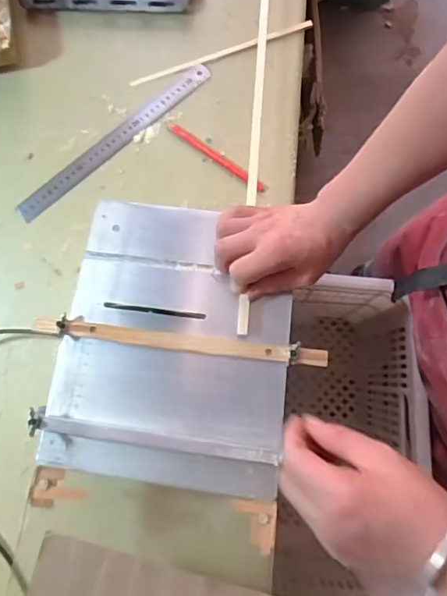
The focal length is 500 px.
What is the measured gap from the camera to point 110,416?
1.717 ft

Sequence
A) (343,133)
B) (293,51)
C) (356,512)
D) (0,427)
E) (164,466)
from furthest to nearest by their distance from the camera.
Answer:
1. (343,133)
2. (293,51)
3. (0,427)
4. (164,466)
5. (356,512)

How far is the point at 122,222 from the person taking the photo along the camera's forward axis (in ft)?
1.81

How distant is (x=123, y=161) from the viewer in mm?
661

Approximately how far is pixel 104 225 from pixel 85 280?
6.2cm

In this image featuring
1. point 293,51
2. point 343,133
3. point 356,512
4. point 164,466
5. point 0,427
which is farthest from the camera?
point 343,133

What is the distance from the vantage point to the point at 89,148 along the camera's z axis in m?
0.67

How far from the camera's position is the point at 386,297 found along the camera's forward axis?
0.74 meters

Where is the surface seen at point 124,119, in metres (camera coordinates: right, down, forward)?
(-0.141, -0.253, 0.668)

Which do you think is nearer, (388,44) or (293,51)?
(293,51)

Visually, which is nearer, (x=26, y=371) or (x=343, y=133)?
(x=26, y=371)

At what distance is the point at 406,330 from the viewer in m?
0.73

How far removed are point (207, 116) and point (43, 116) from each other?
9.37 inches

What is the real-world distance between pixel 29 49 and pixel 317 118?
70.0 centimetres

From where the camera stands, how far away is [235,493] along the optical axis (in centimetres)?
51.2

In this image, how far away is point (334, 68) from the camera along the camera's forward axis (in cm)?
144.2

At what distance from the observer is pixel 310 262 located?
0.49 meters

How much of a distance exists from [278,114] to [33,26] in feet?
1.30

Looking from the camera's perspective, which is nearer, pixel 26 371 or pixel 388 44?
pixel 26 371

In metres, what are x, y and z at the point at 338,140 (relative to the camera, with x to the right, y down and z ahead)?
(0.335, -0.462, 1.379)

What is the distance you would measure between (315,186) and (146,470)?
1.02 meters

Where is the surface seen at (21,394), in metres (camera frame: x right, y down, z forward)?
(-0.233, 0.102, 0.617)

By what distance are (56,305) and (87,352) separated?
133 millimetres
